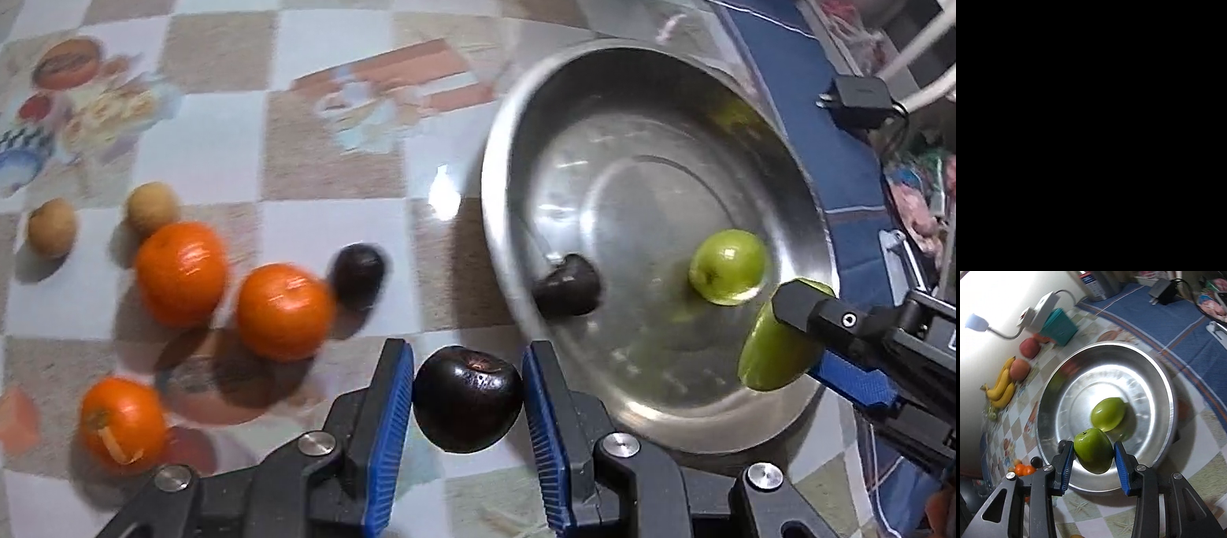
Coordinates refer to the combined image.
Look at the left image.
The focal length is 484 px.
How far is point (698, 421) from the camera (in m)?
0.21
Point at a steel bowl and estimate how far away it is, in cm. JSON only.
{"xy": [508, 120], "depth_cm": 21.1}
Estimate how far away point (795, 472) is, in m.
0.21
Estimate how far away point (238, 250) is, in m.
0.19
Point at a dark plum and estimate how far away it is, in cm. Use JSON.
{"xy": [569, 285], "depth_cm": 20.2}
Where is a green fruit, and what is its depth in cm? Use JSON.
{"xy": [773, 353], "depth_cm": 16.6}
